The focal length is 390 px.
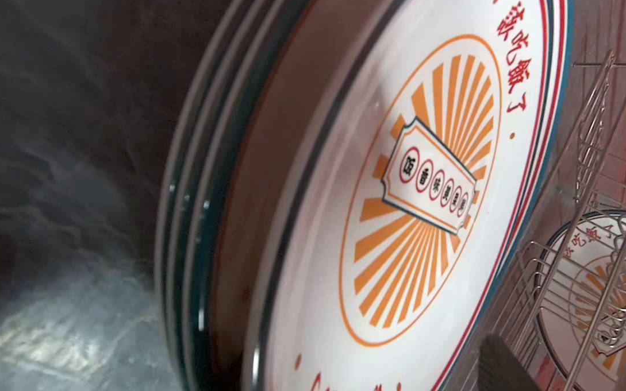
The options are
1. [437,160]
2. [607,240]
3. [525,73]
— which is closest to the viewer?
[437,160]

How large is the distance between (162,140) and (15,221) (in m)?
0.031

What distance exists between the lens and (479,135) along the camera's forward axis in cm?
14.8

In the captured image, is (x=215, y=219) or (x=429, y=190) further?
(x=429, y=190)

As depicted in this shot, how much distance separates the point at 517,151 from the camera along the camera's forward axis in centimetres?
18.0

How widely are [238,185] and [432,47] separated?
2.57 inches

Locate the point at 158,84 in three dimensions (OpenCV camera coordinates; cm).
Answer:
(-3.5, -2.5, 9.5)

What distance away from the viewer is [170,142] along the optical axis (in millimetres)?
103

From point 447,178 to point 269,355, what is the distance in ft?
0.309

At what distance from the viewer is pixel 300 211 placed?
69 mm

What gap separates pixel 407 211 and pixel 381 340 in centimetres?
4.1

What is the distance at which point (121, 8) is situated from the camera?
0.084 metres

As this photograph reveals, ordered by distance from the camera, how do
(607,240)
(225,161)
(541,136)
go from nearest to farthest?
(225,161), (541,136), (607,240)

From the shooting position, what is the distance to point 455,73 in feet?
0.383

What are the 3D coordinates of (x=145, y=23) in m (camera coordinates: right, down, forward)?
(-0.036, -0.036, 0.088)

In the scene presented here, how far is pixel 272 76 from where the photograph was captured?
0.227 feet

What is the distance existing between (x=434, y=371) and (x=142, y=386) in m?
0.119

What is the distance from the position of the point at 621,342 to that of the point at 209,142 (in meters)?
0.428

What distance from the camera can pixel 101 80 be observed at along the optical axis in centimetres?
8.8

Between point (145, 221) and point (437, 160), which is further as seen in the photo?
point (437, 160)

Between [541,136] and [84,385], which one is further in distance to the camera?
[541,136]

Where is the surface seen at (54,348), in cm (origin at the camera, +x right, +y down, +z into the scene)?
(-5.8, 3.2, 10.6)

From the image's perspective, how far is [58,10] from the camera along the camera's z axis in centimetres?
7.8
